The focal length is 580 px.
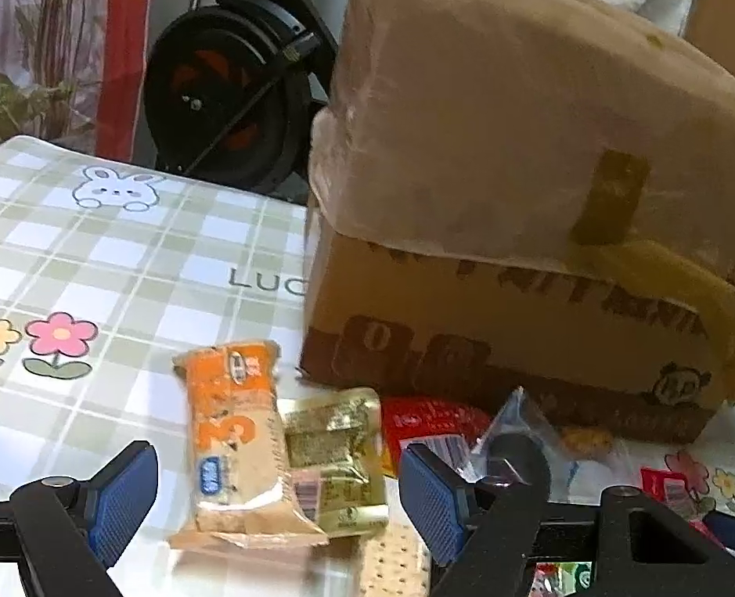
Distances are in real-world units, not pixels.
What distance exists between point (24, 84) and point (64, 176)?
52.8cm

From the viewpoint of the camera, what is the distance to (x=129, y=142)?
109.0 cm

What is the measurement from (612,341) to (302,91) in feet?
3.396

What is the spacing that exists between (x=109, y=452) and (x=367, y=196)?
0.168m

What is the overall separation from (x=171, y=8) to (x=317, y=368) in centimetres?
143.9

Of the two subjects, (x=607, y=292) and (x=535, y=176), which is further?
(x=607, y=292)

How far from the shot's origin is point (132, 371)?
0.963 feet

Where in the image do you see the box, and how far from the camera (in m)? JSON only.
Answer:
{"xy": [524, 225], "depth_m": 0.270}

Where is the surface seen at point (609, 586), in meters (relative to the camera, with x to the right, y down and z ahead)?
(0.033, 0.037, 0.066)

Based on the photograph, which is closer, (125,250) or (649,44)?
(649,44)

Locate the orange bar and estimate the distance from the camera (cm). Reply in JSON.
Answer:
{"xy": [238, 436], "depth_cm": 24.0}

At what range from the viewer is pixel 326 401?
0.975 feet

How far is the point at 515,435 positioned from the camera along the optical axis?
28.3 centimetres

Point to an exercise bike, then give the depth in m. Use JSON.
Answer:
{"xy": [257, 53], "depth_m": 1.162}

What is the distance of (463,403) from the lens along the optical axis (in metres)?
0.328

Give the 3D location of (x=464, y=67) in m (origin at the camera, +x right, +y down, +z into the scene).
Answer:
(0.042, -0.095, 0.228)

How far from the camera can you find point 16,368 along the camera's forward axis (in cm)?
26.7

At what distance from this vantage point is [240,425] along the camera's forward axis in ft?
0.806

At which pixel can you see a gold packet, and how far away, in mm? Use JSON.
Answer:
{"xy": [340, 460], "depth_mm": 267}

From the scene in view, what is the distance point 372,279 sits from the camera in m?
0.286

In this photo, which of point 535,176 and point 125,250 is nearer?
point 535,176
